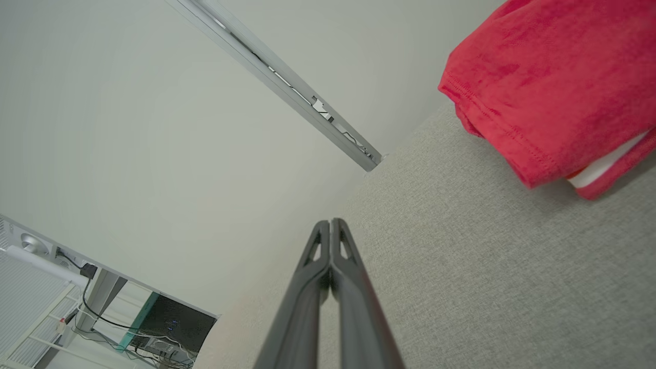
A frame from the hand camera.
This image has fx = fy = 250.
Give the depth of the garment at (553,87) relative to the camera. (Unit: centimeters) Somewhere near 16.4 centimeters.
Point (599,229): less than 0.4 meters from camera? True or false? True.
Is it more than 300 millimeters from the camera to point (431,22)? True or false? True.
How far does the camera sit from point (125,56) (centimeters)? Estimated at 61.9 centimeters.
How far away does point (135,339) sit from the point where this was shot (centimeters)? 147.3 centimeters or so.
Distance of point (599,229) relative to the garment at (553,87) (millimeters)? My estimate is 98 millimeters.
